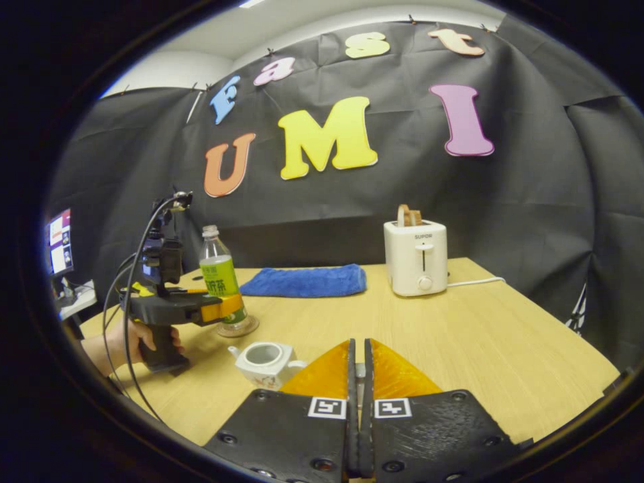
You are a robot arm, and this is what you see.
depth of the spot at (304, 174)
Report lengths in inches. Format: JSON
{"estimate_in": 28.1}
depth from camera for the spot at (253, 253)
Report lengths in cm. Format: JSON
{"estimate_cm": 83.2}
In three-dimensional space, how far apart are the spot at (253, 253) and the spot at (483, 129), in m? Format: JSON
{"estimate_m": 0.947}
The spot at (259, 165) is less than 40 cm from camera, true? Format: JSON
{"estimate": false}
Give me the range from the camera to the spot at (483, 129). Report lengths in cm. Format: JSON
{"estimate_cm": 41.1}
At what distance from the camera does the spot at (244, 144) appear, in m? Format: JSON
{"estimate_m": 0.817}
